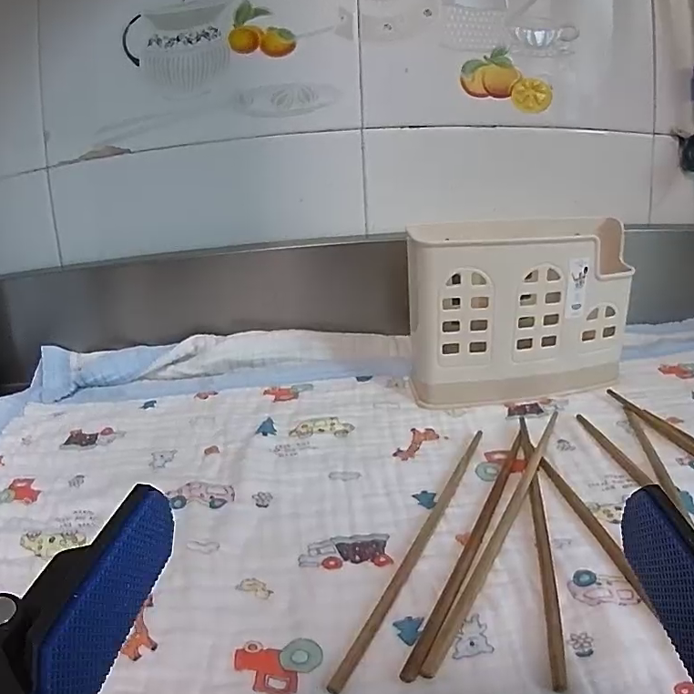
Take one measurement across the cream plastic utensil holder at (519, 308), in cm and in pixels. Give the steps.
Real span ≈ 15.1 cm
Edges: (518, 220), (525, 398)
Span in pixels = √((525 - 518)² + (398 - 220)²) = 178 px
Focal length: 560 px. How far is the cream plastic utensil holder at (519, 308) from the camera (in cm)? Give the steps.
Depth = focal length × real span / span in pixels = 560 × 15.1 / 178 = 47.5 cm
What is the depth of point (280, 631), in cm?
25.5
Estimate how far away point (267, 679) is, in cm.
22.6
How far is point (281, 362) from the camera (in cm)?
53.1
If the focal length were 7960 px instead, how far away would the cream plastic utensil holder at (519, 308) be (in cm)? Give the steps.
Depth = focal length × real span / span in pixels = 7960 × 15.1 / 178 = 675.3 cm
